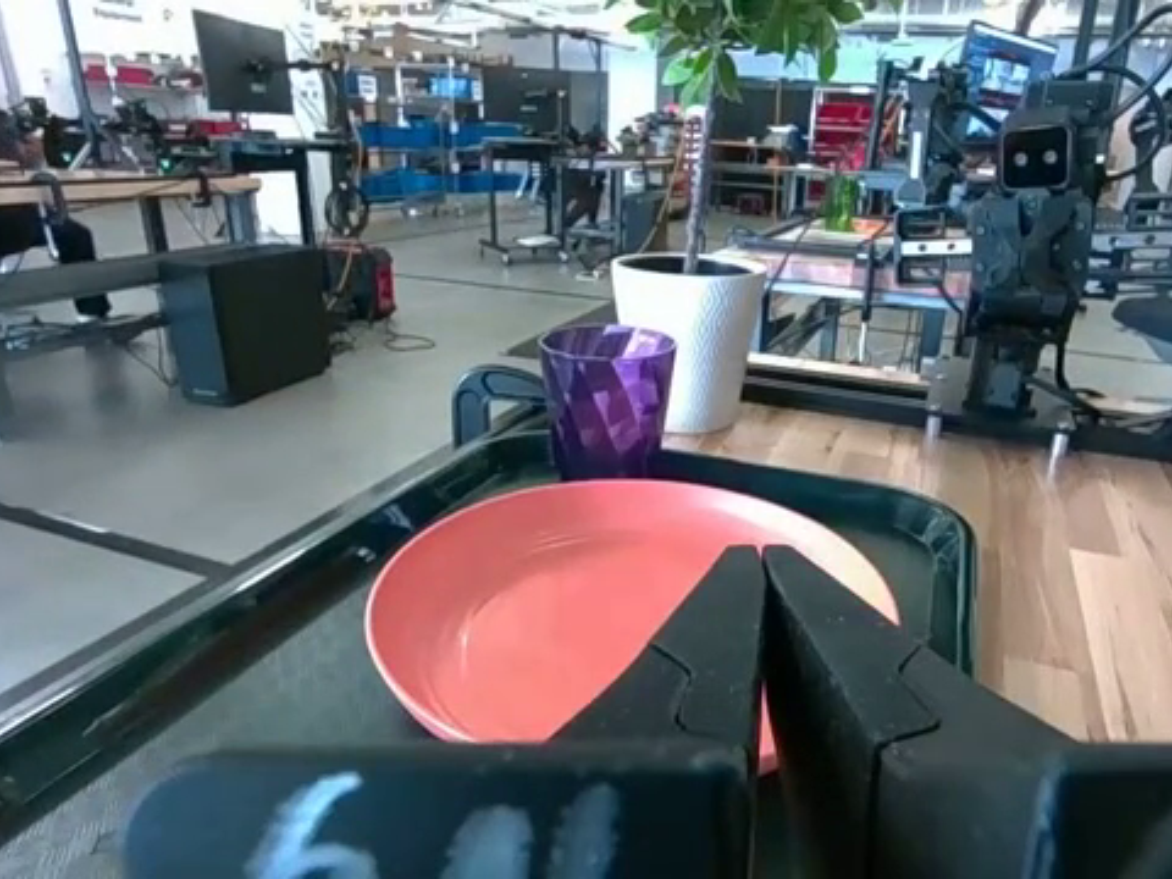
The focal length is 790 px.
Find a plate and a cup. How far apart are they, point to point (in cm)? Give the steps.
Plate: pixel (523, 599), depth ≈ 43.0 cm
Cup: pixel (609, 362), depth ≈ 49.9 cm
Offset in the image plane ≈ 14.2 cm
Depth offset = 49.9 − 43.0 = 6.9 cm
Straight-line distance = √(offset in the image plane² + depth offset²) = √(14.2² + 6.9²) = 15.8 cm
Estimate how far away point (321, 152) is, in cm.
468.6
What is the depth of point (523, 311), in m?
5.061
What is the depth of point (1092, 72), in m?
0.563
